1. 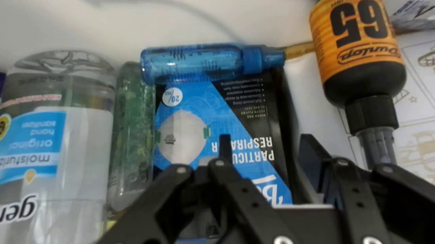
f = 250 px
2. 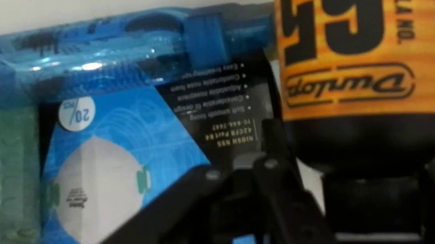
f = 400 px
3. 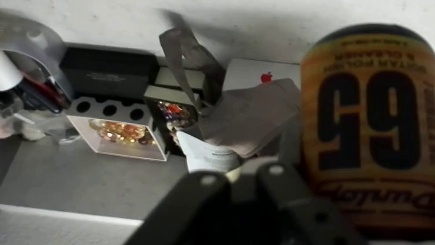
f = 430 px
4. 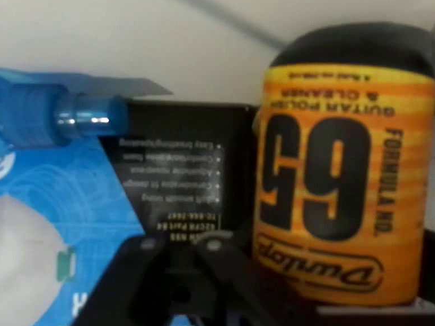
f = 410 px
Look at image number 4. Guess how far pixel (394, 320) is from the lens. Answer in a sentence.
The range from the camera to pixel (394, 320) is 8.9 cm.
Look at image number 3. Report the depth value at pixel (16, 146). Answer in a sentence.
Pixel (16, 146) sits 71.2 cm from the camera.
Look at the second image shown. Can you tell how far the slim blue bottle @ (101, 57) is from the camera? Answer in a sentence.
The slim blue bottle @ (101, 57) appears at a camera distance of 16.4 cm.
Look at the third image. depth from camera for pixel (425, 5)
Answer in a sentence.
Pixel (425, 5) has a depth from the camera of 37.9 cm.
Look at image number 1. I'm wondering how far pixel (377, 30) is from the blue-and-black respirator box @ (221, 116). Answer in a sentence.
Taking depth into account, the blue-and-black respirator box @ (221, 116) and pixel (377, 30) are 13.9 cm apart.
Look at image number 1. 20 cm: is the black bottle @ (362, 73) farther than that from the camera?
no
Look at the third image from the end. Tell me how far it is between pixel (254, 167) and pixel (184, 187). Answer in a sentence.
distance from pixel (254, 167) to pixel (184, 187) is roughly 2.5 cm
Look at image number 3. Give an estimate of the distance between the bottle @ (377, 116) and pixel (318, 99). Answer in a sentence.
The distance from the bottle @ (377, 116) to pixel (318, 99) is 2.0 cm.
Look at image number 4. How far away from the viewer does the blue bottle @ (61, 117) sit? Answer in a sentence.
The blue bottle @ (61, 117) lies at roughly 14.2 cm from the camera.
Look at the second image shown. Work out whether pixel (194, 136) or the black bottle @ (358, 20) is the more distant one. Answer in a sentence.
Between pixel (194, 136) and the black bottle @ (358, 20), the one lying at greater depth is pixel (194, 136).
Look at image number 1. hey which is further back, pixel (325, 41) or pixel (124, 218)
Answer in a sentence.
Of pixel (325, 41) and pixel (124, 218), the camera is farther from pixel (325, 41).
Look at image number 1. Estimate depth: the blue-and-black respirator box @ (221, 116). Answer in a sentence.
The blue-and-black respirator box @ (221, 116) has a depth from the camera of 24.1 cm.
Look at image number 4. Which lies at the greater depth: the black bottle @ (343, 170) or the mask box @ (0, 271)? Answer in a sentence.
Of the black bottle @ (343, 170) and the mask box @ (0, 271), the camera is farther from the mask box.
